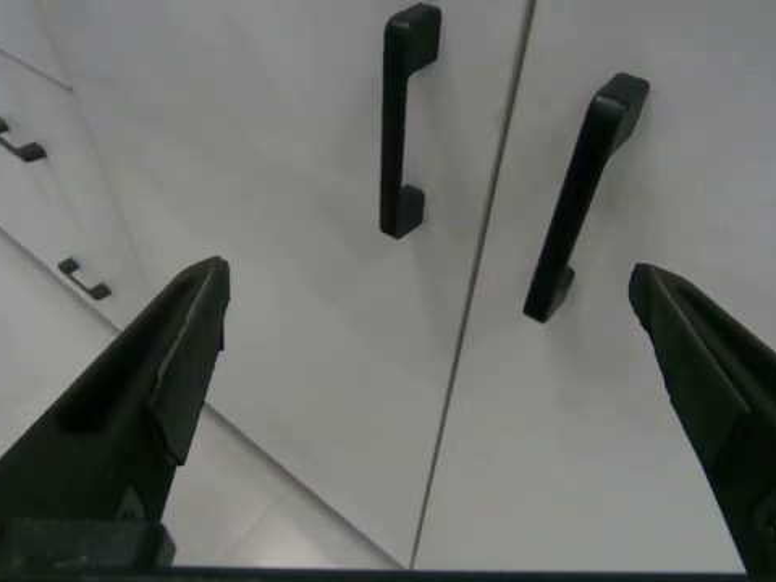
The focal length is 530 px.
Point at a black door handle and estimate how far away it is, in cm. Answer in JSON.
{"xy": [613, 112], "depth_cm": 16.2}
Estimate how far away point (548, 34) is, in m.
0.181
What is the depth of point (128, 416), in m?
0.078
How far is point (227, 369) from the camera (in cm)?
59.0
